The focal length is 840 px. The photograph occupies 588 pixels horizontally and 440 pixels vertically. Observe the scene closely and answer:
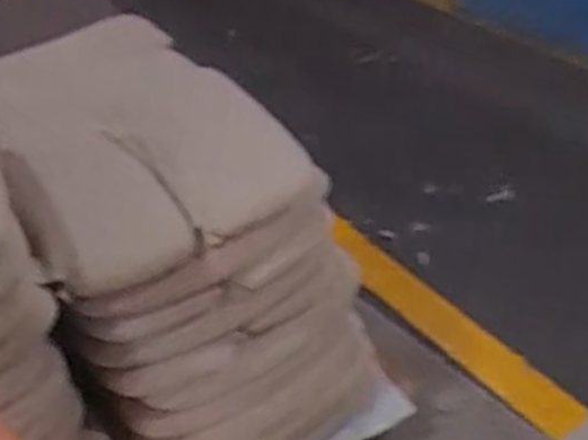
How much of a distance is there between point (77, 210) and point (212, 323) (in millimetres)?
321

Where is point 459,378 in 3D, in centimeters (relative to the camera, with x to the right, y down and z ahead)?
(36.4, 34.8, 184.2)

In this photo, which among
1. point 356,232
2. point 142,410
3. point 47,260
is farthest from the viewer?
point 356,232

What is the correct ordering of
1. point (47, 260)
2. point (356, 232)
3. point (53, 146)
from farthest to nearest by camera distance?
point (356, 232), point (53, 146), point (47, 260)

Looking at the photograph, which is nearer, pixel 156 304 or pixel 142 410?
pixel 156 304

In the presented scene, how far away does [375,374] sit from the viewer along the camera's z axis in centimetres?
161.7

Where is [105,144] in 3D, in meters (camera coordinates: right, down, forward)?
(-0.330, -0.132, 1.494)

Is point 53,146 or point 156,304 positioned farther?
point 53,146

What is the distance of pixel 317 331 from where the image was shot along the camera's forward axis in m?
1.479

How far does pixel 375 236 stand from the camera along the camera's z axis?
230.8cm

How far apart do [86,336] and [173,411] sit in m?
0.209

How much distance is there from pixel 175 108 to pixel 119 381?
48.7 cm

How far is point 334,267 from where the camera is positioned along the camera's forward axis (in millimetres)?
1533

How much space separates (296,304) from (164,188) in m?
0.297

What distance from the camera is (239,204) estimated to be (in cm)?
129.4

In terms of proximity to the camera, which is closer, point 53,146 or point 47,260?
point 47,260

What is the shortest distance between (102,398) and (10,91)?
0.650 metres

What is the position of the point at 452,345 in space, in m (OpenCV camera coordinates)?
(0.369, 0.294, 1.957)

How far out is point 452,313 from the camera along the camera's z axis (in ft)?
6.806

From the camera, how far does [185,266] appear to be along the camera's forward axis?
1289 millimetres

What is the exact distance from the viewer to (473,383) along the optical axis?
183.1 centimetres

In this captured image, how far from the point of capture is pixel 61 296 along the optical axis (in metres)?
1.188

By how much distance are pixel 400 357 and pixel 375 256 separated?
37.3cm
